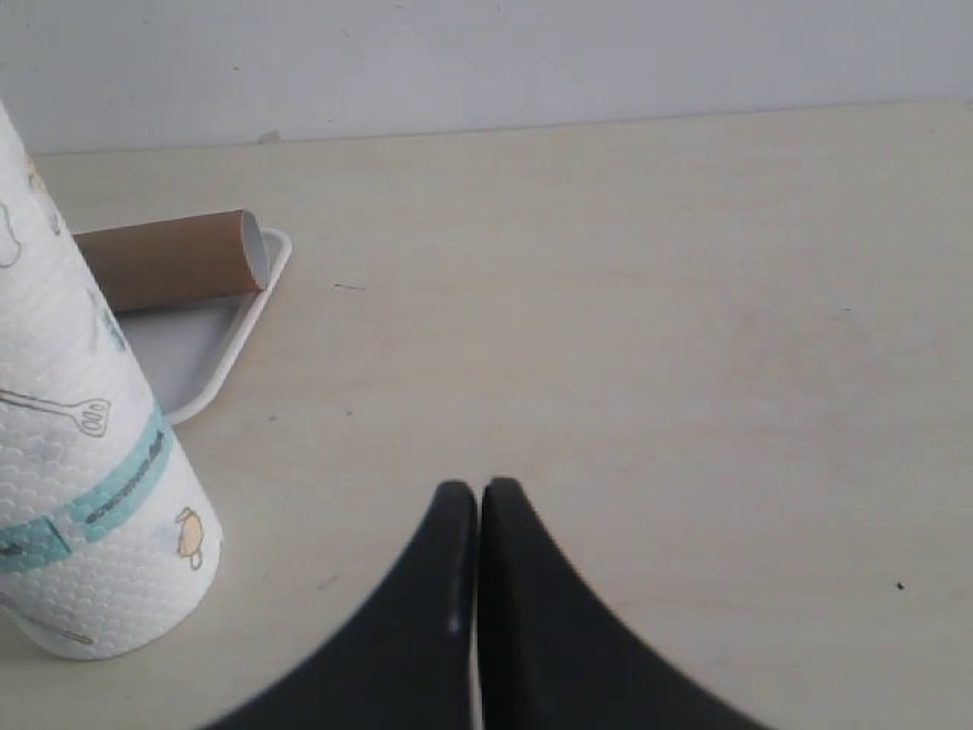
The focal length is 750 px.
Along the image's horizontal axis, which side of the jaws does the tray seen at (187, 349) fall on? Left.
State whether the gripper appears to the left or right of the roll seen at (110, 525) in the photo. Right.
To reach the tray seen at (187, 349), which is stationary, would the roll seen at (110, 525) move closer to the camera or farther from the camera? Farther.
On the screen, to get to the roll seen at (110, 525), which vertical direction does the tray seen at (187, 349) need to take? Down.
